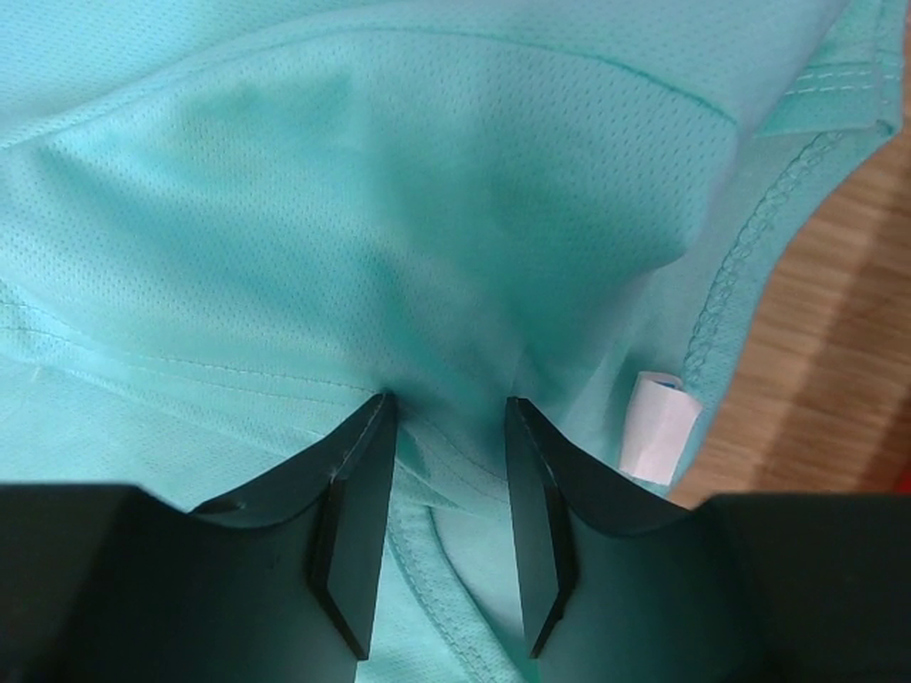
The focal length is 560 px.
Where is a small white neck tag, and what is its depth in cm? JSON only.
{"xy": [662, 413], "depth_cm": 14.0}
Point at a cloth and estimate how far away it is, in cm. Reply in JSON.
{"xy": [282, 209], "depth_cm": 13.9}
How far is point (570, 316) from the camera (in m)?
0.140
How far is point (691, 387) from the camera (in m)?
0.147
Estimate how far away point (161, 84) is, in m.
0.133
